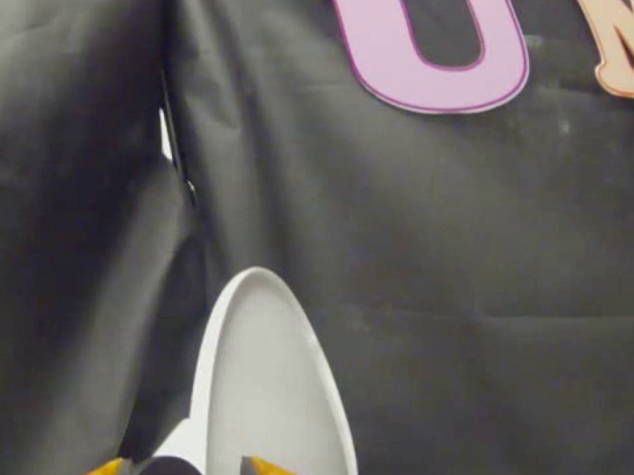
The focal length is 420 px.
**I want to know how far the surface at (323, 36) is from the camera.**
Depth: 556 millimetres.

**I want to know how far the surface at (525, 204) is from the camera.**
Depth: 514 millimetres.

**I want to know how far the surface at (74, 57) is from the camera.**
Depth: 339 millimetres.

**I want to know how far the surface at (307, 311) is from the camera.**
Depth: 542 millimetres.

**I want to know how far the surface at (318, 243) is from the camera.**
Depth: 537 millimetres.

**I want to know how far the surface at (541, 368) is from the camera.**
Depth: 510 millimetres.

